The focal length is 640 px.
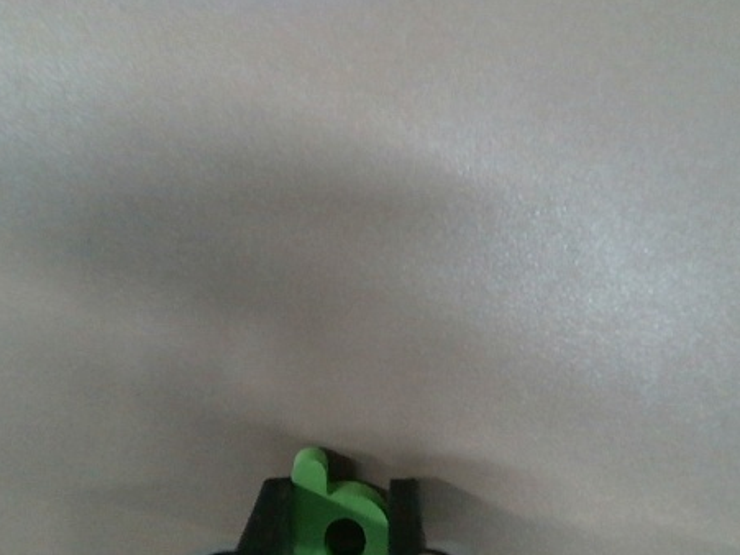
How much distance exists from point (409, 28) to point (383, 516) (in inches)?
4.58

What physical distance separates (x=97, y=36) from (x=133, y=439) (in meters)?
0.101

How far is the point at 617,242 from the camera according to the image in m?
0.153

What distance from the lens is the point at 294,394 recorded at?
0.161 metres

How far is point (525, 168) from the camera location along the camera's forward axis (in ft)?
0.503

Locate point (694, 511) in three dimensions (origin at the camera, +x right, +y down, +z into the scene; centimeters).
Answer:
(8.2, 5.9, 15.6)

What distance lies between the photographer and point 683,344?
154mm

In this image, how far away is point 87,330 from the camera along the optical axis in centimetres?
16.3

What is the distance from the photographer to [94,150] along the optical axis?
0.159 metres

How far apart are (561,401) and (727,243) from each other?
5.5 cm

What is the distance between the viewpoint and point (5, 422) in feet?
0.543

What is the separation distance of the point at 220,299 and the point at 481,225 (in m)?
0.067

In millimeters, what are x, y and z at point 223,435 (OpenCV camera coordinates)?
(-37, 40, 162)

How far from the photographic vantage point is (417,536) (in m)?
0.129
